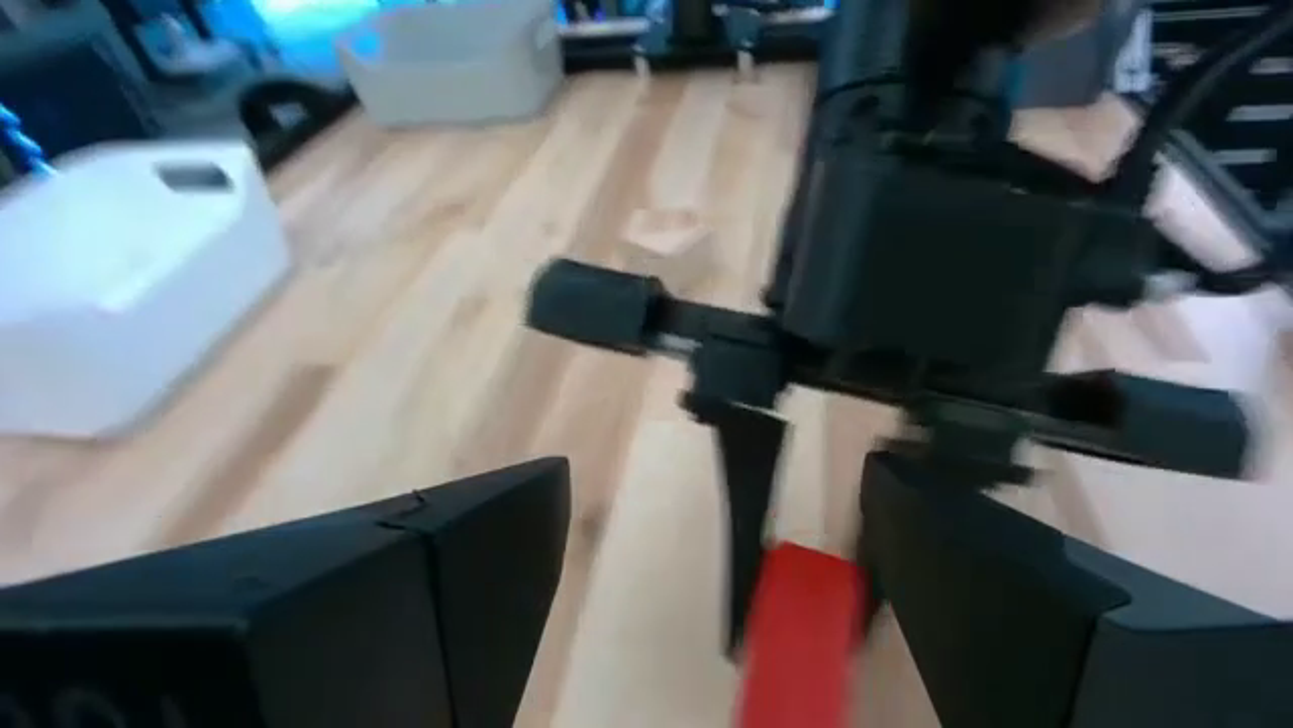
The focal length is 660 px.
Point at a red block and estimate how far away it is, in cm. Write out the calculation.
Position in the image: (805, 609)
Edge pixels: (745, 633), (853, 647)
Span in the image = sqrt((853 - 745)^2 + (647 - 633)^2) = 109 px
Real span: about 2.8 cm
Distance = focal length * real span / span in the image = 660 * 2.8 / 109 = 17.0 cm
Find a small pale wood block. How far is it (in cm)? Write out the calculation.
Position in the image: (667, 233)
Edge pixels: (625, 250), (712, 250)
Span in the image = 712 - 625 = 87 px
Real span: about 5.2 cm
Distance = focal length * real span / span in the image = 660 * 5.2 / 87 = 39.4 cm
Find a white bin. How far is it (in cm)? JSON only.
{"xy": [142, 233], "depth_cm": 47.5}
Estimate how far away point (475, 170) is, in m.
0.56
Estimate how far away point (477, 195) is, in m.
0.52
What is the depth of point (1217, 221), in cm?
38.9
